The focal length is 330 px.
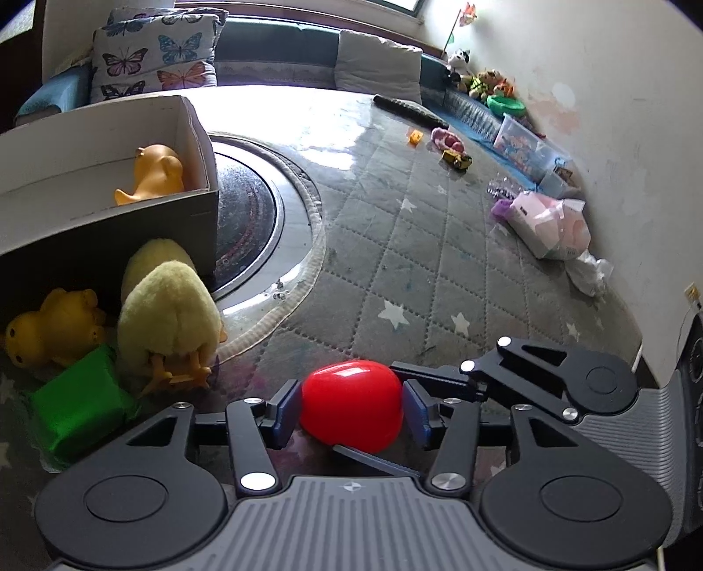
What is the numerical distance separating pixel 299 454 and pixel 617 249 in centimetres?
209.9

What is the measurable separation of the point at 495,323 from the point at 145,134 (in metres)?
0.395

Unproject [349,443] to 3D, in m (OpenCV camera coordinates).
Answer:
(-0.002, 0.065, 0.147)

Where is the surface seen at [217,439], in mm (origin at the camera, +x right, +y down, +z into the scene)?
(-43, 41, 90)

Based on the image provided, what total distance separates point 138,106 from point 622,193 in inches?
84.02

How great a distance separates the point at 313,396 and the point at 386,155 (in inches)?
14.48

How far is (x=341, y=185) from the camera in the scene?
327mm

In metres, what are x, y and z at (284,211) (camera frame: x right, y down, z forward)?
(-0.063, -0.087, 0.281)

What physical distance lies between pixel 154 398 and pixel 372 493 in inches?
5.74

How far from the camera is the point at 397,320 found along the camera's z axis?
0.238m

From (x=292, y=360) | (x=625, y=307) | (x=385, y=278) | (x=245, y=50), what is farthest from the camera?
(x=245, y=50)

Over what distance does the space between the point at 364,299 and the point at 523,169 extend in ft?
6.191

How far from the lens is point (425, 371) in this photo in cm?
17.3

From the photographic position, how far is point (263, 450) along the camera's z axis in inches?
2.89

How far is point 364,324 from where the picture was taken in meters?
0.226

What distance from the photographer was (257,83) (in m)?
1.364

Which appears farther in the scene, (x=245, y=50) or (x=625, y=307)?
(x=245, y=50)

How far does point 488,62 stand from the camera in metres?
1.734

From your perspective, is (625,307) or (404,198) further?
(625,307)

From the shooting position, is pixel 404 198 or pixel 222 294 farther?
pixel 404 198

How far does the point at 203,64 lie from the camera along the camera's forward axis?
3.445ft

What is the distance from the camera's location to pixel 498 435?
8.8 centimetres

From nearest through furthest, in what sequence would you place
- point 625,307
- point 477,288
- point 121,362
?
point 121,362
point 477,288
point 625,307
